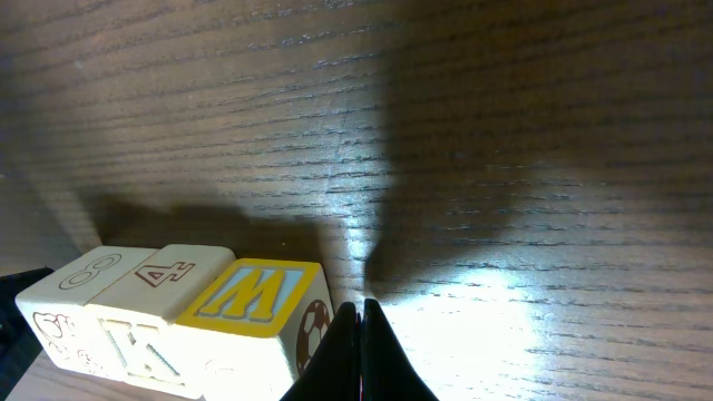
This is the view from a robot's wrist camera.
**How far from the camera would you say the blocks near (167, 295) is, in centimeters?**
9.6 centimeters

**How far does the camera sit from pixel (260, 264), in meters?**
0.108 meters

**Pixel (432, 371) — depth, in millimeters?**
110 millimeters

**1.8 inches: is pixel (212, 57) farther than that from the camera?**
yes

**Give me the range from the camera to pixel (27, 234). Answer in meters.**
0.147 meters

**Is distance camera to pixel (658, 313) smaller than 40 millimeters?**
no

